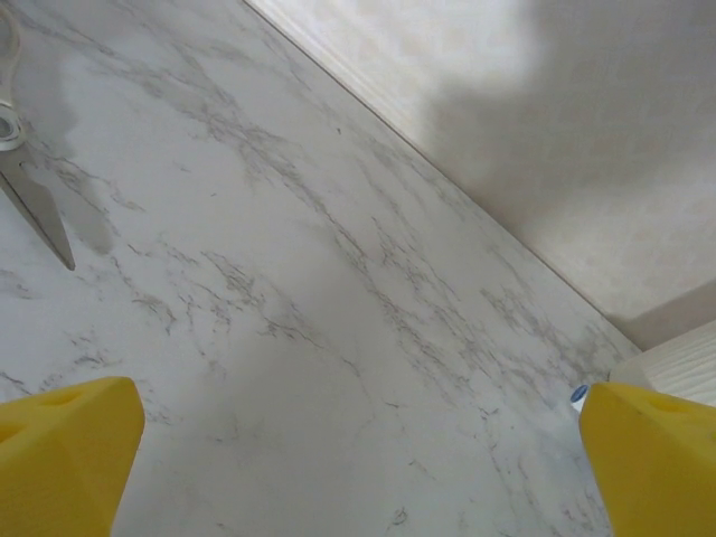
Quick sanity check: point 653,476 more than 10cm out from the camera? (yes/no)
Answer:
no
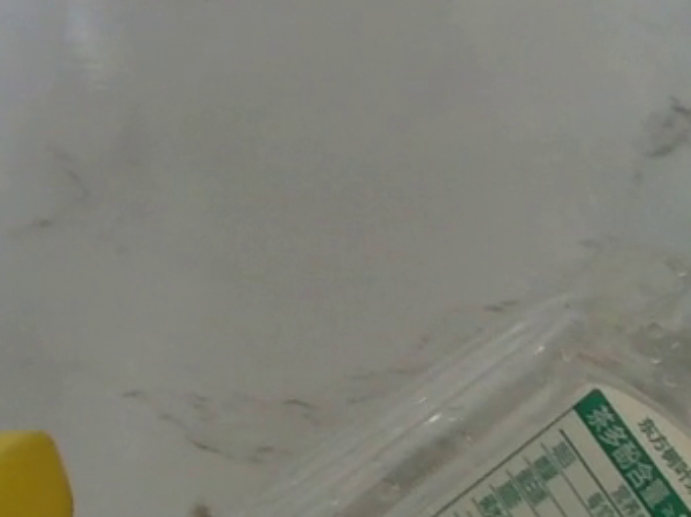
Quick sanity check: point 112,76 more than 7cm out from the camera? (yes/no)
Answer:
yes
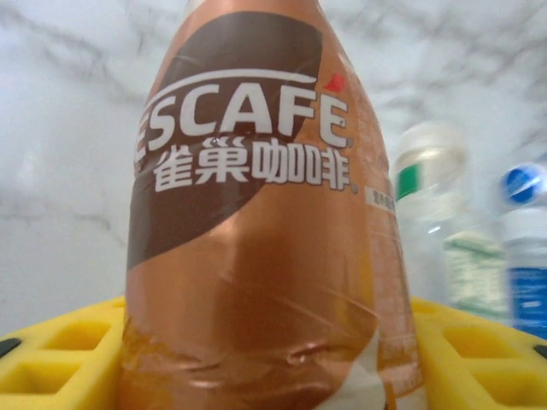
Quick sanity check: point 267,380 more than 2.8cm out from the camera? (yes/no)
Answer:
yes
